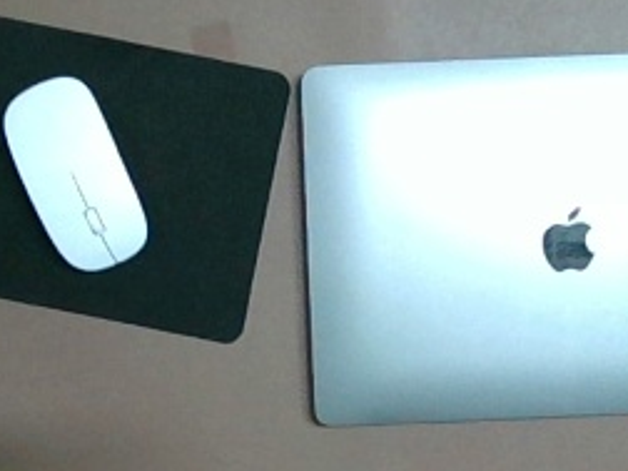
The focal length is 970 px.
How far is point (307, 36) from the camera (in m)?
0.560
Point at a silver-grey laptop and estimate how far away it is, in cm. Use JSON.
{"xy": [579, 235], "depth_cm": 56.7}
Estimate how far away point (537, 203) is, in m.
0.565
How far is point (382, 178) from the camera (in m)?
0.564
